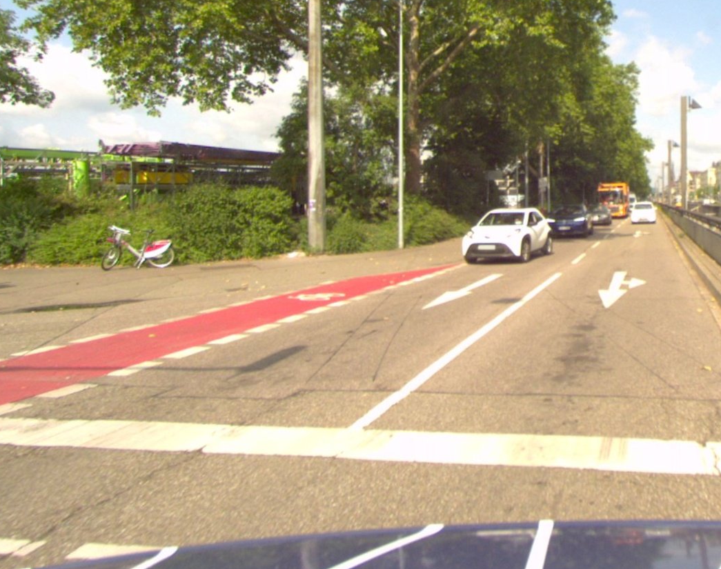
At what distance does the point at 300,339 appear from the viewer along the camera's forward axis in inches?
356

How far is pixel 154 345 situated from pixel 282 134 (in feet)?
48.6

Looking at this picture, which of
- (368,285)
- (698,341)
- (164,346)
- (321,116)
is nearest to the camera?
(698,341)

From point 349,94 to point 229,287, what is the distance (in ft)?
32.2

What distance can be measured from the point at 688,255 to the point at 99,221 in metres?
17.6

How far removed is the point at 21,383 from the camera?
7.94 meters

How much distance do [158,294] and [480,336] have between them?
895cm

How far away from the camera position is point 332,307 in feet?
38.6

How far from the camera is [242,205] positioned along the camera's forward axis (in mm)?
19079

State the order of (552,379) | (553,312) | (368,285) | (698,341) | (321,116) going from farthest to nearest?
(321,116)
(368,285)
(553,312)
(698,341)
(552,379)

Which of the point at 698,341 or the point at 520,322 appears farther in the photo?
the point at 520,322

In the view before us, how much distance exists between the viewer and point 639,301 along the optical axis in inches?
453

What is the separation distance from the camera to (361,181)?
881 inches

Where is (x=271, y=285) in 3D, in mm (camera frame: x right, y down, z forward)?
(-1735, -33, 15379)

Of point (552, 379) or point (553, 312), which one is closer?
point (552, 379)

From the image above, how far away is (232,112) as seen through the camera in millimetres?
19919

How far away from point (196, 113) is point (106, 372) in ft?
41.9

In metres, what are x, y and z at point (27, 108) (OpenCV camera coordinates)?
(-8.16, -4.71, 19.16)

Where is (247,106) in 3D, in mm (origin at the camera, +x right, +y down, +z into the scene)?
(-3006, -5188, 19434)

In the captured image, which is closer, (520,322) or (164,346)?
(520,322)

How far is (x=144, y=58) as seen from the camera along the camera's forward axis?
20.3 metres

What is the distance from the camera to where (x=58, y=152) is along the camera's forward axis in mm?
29902

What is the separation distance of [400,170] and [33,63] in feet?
36.1
